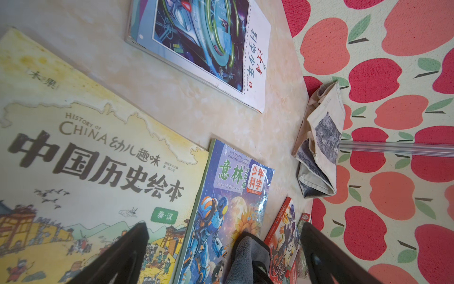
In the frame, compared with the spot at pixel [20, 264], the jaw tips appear higher.
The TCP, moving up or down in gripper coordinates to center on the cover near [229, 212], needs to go 14 centimetres down.
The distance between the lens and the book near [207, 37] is 22 centimetres.
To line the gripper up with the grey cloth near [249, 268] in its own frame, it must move 21 centimetres down.
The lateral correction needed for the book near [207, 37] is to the left.
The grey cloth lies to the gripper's right.
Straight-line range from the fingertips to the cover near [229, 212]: 18 centimetres.
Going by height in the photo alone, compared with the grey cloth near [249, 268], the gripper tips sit higher.
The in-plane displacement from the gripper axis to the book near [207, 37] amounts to 2 centimetres left and 11 centimetres up.
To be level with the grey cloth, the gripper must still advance 8 centimetres.
